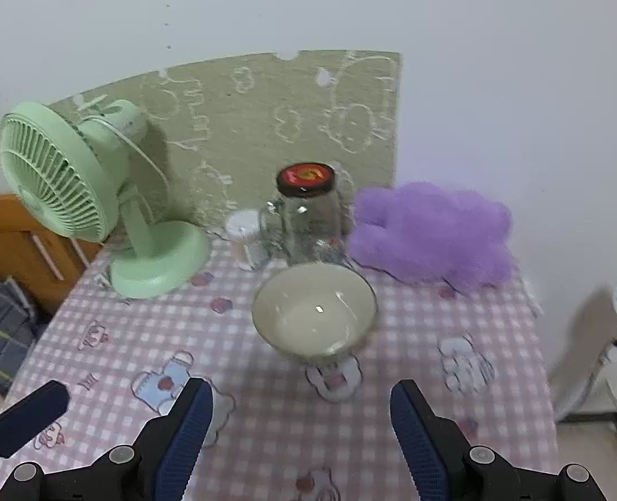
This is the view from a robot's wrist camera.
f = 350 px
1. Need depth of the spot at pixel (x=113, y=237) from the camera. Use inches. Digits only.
23.7
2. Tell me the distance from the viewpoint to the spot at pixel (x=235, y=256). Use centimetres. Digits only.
49.0
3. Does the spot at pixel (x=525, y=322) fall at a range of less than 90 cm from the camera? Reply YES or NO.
YES.
